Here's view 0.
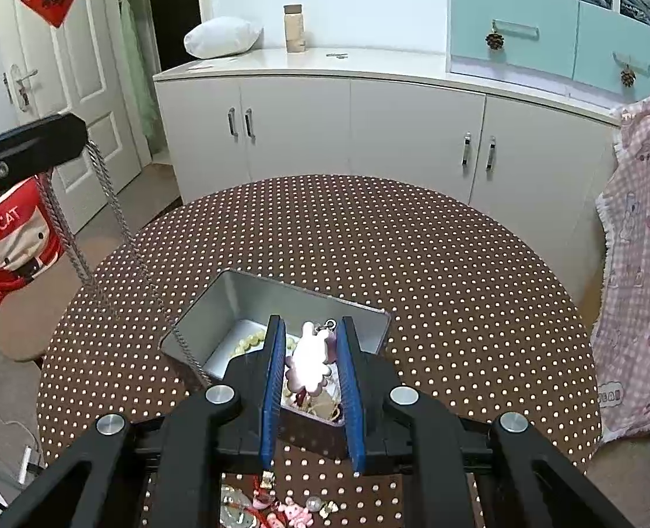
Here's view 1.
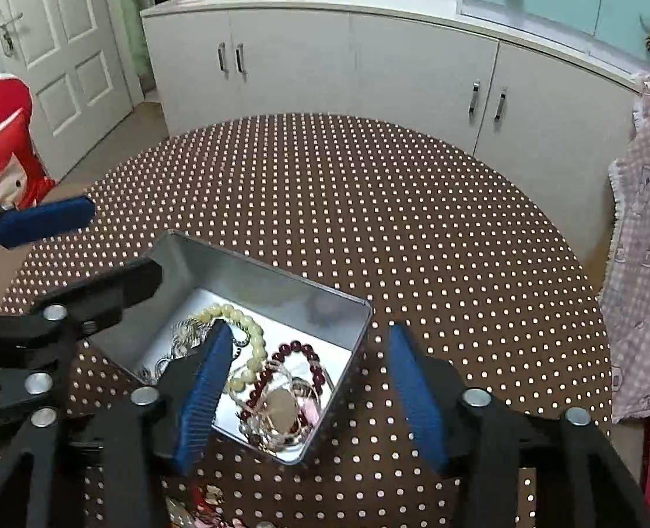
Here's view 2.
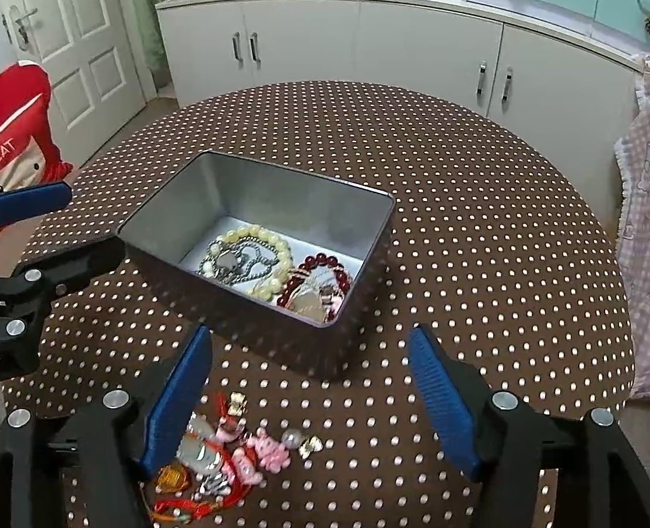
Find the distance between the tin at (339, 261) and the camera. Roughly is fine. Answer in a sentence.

That's 25 centimeters.

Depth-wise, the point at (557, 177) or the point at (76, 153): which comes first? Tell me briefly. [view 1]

Should be the point at (557, 177).

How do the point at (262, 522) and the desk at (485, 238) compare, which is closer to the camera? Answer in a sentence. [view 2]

That would be the point at (262, 522).

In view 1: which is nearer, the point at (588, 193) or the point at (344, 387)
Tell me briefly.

The point at (344, 387), I think.

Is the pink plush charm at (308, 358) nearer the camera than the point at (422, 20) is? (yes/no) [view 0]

Yes.

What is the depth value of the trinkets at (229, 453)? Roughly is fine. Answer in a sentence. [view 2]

It's roughly 17 centimeters from the lens.

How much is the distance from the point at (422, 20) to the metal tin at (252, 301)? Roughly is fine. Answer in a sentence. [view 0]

I get 127 centimeters.

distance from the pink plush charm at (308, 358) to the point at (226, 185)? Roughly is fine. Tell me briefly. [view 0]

Close to 129 centimeters.

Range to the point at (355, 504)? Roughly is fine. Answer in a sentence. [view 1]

It's 18 centimeters away.

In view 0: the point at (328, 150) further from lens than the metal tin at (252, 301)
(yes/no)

Yes.

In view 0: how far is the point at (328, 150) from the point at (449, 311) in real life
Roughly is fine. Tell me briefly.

Around 84 centimeters.

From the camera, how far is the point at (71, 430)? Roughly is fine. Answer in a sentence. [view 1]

It's about 6 centimeters away.

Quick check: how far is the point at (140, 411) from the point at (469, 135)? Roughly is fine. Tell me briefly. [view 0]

Roughly 95 centimeters in a straight line.

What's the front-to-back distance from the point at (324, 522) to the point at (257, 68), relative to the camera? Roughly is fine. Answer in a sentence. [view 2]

It's 88 centimeters farther away.

